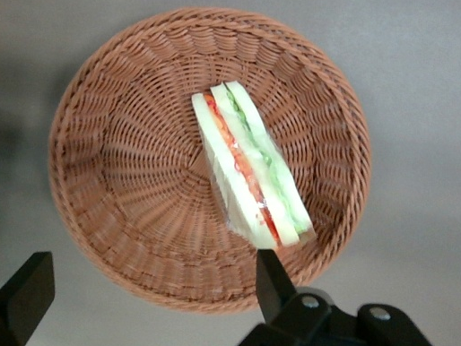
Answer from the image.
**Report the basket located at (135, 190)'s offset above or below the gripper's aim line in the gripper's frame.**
down by 3.4 centimetres

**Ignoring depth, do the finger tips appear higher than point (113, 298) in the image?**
yep

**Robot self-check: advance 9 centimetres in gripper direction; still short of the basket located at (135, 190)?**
yep

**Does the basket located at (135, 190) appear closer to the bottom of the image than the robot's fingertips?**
nope

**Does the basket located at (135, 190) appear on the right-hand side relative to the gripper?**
nope

